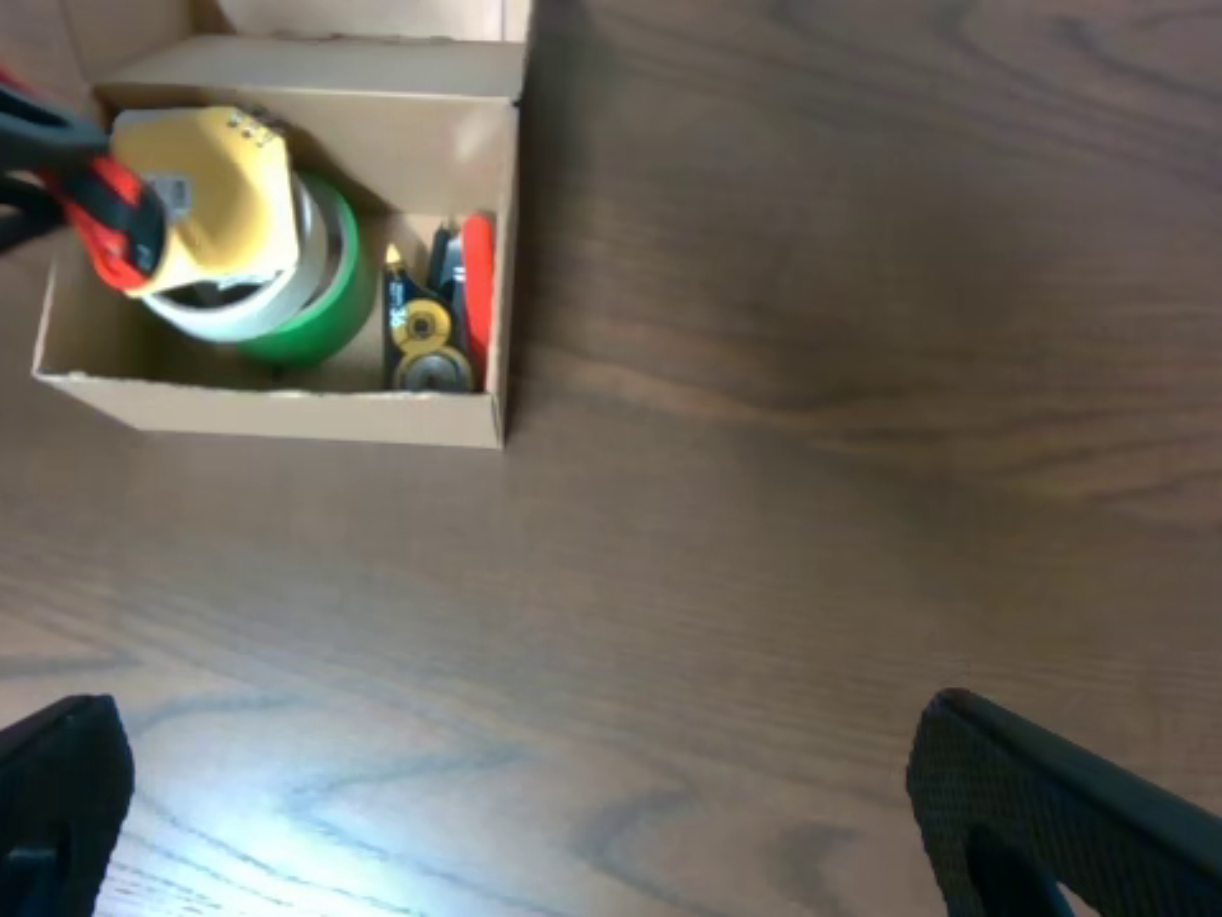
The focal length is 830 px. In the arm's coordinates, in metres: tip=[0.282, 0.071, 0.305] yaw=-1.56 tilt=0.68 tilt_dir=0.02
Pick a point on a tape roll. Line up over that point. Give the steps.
Tape roll: at (423, 332)
Spot straight below the gripper: (524, 686)
Gap right in the picture ≈ -0.049 m
Gap up in the picture ≈ 0.169 m
Picture right, in the arm's axes = (cos(yaw), sin(yaw)) = (cos(-1.56), sin(-1.56)) = (0.011, -1.000)
Picture up, in the arm's axes = (-sin(yaw), cos(yaw)) = (1.000, 0.011)
Move = gap right × picture right + gap up × picture up = -0.049 × (0.011, -1.000) + 0.169 × (1.000, 0.011) = (0.168, 0.051) m
Target = tip + move = (0.282, 0.071) + (0.168, 0.051) = (0.450, 0.122) m
Distance to move = √(0.168² + 0.051²) = 0.176 m
Lined up already (within 0.02 m)? 0.176 ≥ 0.02, so no
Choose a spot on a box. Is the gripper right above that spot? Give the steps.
Box: at (383, 75)
Spot straight below the gripper: (524, 686)
Gap right in the picture ≈ -0.066 m
Gap up in the picture ≈ 0.278 m
Picture right, in the arm's axes = (cos(yaw), sin(yaw)) = (cos(-1.56), sin(-1.56)) = (0.011, -1.000)
Picture up, in the arm's axes = (-sin(yaw), cos(yaw)) = (1.000, 0.011)
Move = gap right × picture right + gap up × picture up = -0.066 × (0.011, -1.000) + 0.278 × (1.000, 0.011) = (0.277, 0.069) m
Target = tip + move = (0.282, 0.071) + (0.277, 0.069) = (0.559, 0.140) m
Distance to move = √(0.277² + 0.069²) = 0.285 m
Lined up (within 0.02 m)? 0.285 ≥ 0.02, so no
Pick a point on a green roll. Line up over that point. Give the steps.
Green roll: at (309, 340)
Spot straight below the gripper: (524, 686)
Gap right in the picture ≈ -0.105 m
Gap up in the picture ≈ 0.164 m
Picture right, in the arm's axes = (cos(yaw), sin(yaw)) = (cos(-1.56), sin(-1.56)) = (0.011, -1.000)
Picture up, in the arm's axes = (-sin(yaw), cos(yaw)) = (1.000, 0.011)
Move = gap right × picture right + gap up × picture up = -0.105 × (0.011, -1.000) + 0.164 × (1.000, 0.011) = (0.163, 0.107) m
Target = tip + move = (0.282, 0.071) + (0.163, 0.107) = (0.445, 0.178) m
Distance to move = √(0.163² + 0.107²) = 0.195 m
Lined up already (within 0.02 m)? 0.195 ≥ 0.02, so no
